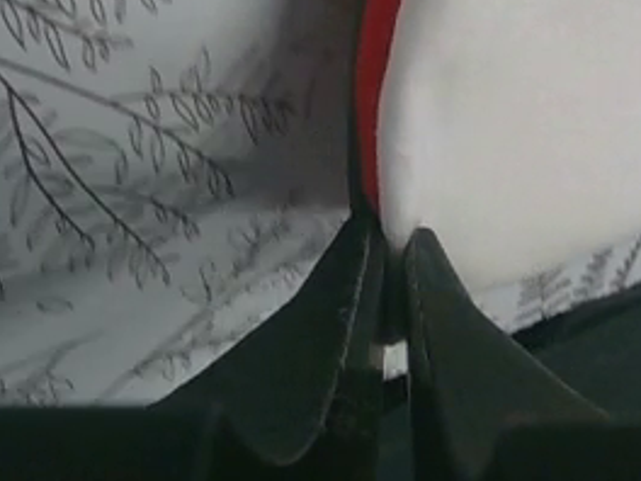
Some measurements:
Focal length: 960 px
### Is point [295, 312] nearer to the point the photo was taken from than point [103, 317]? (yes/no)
Yes

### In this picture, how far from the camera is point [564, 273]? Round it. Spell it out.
Ten inches

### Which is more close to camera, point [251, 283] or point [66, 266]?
Point [66, 266]

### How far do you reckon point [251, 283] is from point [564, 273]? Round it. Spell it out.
Four inches

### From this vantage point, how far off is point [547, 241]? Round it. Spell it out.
Seven inches

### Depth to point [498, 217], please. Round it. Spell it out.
Seven inches

